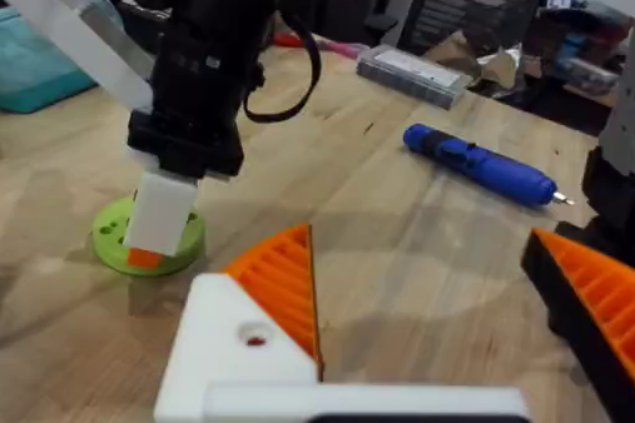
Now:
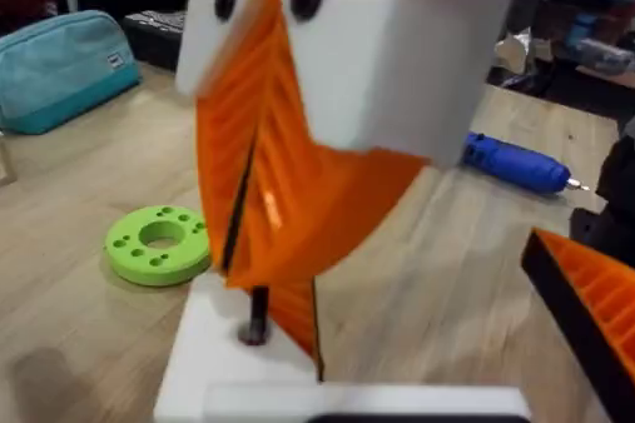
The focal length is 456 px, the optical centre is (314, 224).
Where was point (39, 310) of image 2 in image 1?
[19, 293]
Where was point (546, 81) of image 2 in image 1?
[534, 97]
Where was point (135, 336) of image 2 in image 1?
[119, 324]
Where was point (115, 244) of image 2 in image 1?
[102, 230]
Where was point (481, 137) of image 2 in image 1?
[472, 146]
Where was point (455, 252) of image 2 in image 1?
[442, 257]
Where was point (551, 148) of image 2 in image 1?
[539, 162]
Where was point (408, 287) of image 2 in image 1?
[396, 289]
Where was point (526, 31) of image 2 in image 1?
[517, 47]
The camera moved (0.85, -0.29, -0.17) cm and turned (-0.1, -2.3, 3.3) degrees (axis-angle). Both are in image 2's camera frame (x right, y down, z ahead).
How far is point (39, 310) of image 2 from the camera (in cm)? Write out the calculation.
In image 1: (19, 293)
Lens distortion: small
Without the rotation = (19, 293) rotated by (0.1, 2.3, -3.3) degrees = (49, 306)
Shift in x = 49 - 39 = 10 px
Pixels from centre = 49 - 314 = -265 px
Depth = (focal length * move right - pixels from centre * move ahead) / shift = (456 * 0.85 - (-265) * (-0.17)) / 10 = (387.6 - 45.05) / 10 = 342.55 / 10 = 34.3 cm
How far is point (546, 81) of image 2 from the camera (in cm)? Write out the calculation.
In image 1: (534, 97)
Lens distortion: small
Without the rotation = (534, 97) rotated by (0.1, 2.3, -3.3) degrees = (549, 80)
Shift in x = 549 - 546 = 3 px, too small to triangulate
Estimated depth ~ 158.3 cm
